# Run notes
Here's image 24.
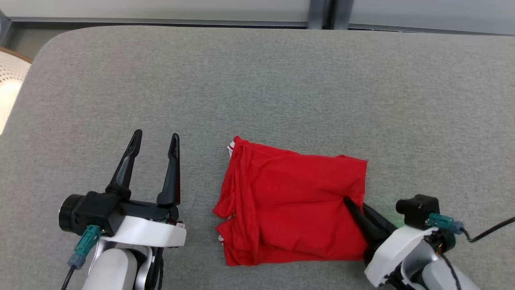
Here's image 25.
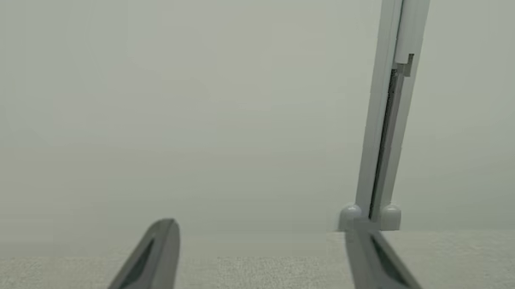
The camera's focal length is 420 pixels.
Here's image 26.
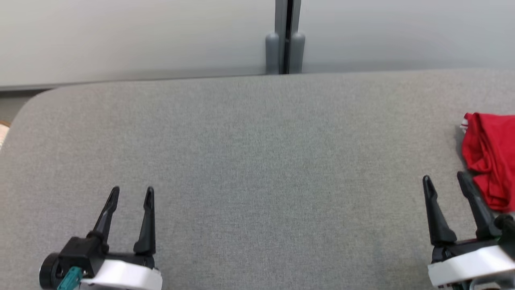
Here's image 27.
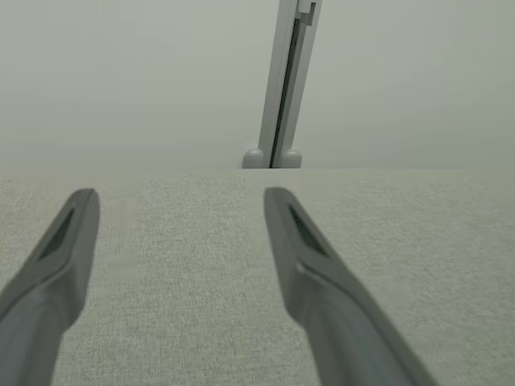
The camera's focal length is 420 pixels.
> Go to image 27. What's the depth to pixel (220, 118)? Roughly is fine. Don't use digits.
seventy-seven centimetres
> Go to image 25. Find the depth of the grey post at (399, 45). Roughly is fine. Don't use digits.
sixty-eight centimetres
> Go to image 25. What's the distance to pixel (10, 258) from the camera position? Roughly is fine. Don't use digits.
thirty-eight centimetres
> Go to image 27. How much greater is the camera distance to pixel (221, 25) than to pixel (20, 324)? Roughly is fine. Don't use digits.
sixty-two centimetres
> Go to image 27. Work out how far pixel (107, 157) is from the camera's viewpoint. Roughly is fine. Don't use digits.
seventy-five centimetres
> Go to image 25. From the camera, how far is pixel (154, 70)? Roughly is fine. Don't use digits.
sixty-seven centimetres
